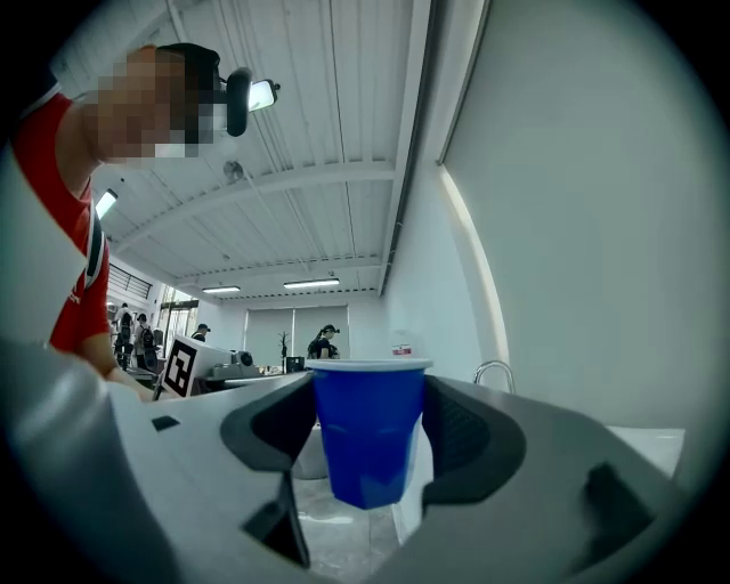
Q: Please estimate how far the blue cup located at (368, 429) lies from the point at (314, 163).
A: 2.06 m
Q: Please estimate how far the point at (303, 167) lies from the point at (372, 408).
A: 2.07 m
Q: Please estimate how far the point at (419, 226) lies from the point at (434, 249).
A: 0.42 m
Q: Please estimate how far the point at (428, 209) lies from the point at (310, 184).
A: 1.15 m
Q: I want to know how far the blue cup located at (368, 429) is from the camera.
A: 0.07 m
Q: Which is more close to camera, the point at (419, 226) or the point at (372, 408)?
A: The point at (372, 408)
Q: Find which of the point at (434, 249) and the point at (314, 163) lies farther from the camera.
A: The point at (314, 163)
